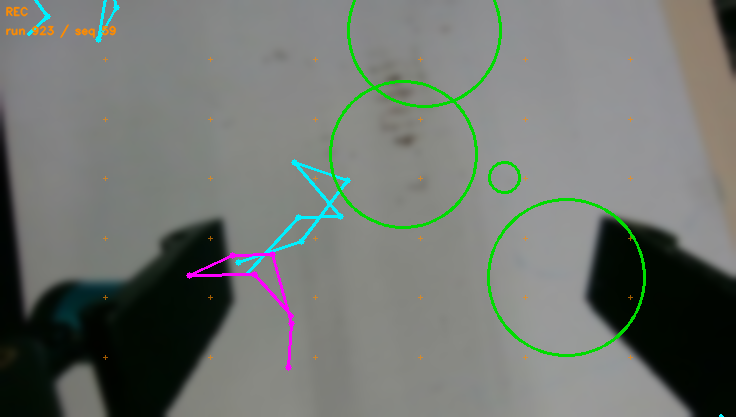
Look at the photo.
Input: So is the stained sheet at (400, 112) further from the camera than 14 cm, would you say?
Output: Yes.
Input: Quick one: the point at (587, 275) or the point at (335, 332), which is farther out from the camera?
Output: In this photo, of the point at (335, 332) and the point at (587, 275), the more distant one is the point at (587, 275).
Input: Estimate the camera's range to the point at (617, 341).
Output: The point at (617, 341) appears at a camera distance of 28 cm.
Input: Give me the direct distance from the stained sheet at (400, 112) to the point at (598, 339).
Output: The stained sheet at (400, 112) and the point at (598, 339) sit about 22 cm from each other.
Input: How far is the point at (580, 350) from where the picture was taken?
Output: The camera sees the point at (580, 350) at a depth of 27 cm.
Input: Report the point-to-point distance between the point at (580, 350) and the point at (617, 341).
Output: Straight-line distance, the point at (580, 350) to the point at (617, 341): 3 cm.
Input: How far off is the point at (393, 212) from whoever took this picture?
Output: Looking through the camera, the point at (393, 212) is about 26 cm away.
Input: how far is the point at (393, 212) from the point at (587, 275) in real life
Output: Taking depth into account, the point at (587, 275) and the point at (393, 212) are 16 cm apart.
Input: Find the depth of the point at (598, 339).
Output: The z-distance from the camera to the point at (598, 339) is 27 cm.
